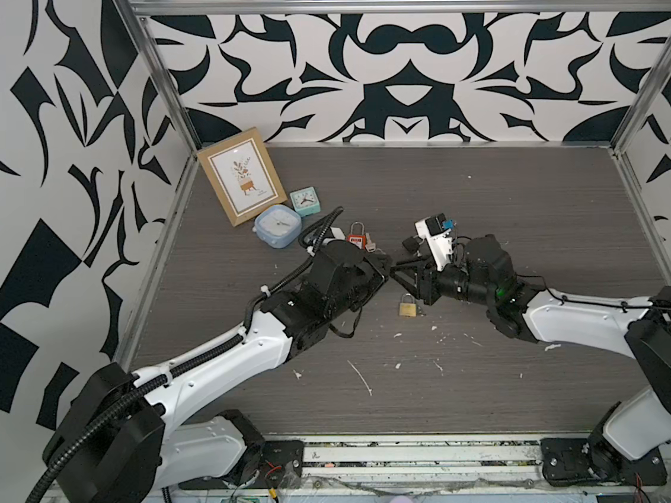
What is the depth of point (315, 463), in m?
0.768
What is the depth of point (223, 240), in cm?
103.7
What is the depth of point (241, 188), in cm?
104.9
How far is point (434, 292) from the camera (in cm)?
76.4
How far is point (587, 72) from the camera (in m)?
1.116
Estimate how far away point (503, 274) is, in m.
0.684
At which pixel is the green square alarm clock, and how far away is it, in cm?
(306, 201), 109.1 cm
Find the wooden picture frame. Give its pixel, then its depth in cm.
(245, 179), 104.8 cm
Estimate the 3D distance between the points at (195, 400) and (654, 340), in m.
0.485
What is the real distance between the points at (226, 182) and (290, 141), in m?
0.294
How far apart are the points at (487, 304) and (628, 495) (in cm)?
40.0
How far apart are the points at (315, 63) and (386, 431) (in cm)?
81.8
